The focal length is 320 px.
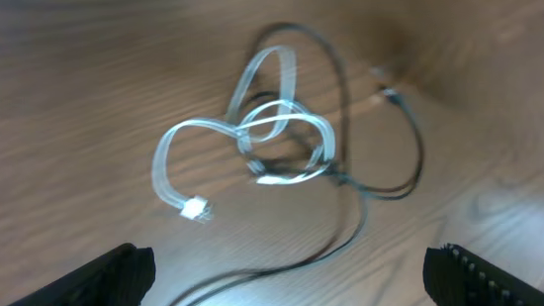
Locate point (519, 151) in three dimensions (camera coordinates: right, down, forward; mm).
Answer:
(404, -3, 496)

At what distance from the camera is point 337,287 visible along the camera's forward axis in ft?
1.187

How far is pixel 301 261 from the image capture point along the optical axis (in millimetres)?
351

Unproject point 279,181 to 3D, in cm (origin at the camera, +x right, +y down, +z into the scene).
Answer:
(0.9, 3.1, 35.3)

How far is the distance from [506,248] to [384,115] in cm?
28.5

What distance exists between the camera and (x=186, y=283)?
311 millimetres

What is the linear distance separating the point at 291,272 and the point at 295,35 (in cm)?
27.2

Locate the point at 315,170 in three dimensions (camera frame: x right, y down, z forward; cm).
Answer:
(5.0, 2.0, 36.9)

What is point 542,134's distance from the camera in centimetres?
52.1

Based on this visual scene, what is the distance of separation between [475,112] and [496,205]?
14.4 cm

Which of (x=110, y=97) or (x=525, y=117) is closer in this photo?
(x=110, y=97)

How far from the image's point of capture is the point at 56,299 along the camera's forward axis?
6.7 cm

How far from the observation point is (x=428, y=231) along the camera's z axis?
1.359 feet

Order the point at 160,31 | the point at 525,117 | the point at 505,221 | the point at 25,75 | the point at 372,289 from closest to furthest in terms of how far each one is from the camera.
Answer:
the point at 25,75
the point at 160,31
the point at 372,289
the point at 505,221
the point at 525,117

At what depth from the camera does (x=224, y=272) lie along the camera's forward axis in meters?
0.323

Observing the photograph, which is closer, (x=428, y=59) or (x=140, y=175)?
(x=140, y=175)

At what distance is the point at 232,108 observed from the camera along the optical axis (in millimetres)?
346

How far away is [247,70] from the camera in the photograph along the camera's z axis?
0.356 metres

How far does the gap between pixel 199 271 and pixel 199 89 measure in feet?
0.595

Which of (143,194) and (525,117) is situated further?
(525,117)

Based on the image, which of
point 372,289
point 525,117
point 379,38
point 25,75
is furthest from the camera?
point 525,117

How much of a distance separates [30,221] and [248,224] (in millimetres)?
187

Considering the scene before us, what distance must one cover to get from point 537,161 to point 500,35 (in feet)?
0.729
